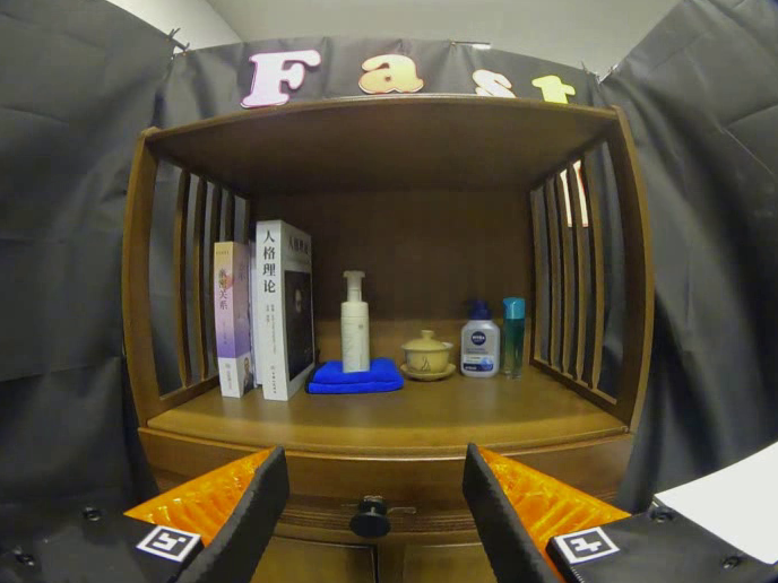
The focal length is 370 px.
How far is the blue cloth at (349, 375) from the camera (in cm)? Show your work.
Real size ≈ 12.3 cm
Opposite edges: (311, 378), (399, 373)
Size in the image = √((399 − 311)² + (378 − 373)²) = 88 px
Depth = focal length × real size / size in the image = 370 × 12.3 / 88 = 51.7 cm
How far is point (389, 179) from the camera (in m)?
0.573
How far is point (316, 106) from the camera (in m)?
0.324
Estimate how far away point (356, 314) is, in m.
0.561
